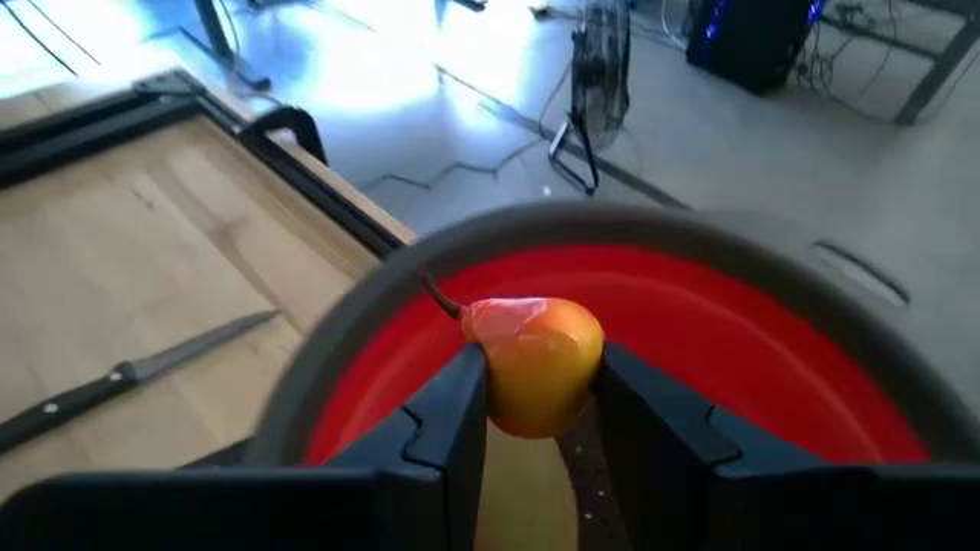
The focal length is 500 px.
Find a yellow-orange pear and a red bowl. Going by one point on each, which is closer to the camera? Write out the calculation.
Yellow-orange pear: at (533, 365), depth ≈ 10.0 cm
Red bowl: at (735, 352), depth ≈ 18.8 cm
Comparison: 10.0 < 18.8
Answer: yellow-orange pear
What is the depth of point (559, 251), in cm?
19.0
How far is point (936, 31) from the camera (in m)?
2.324
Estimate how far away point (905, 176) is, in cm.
202.1
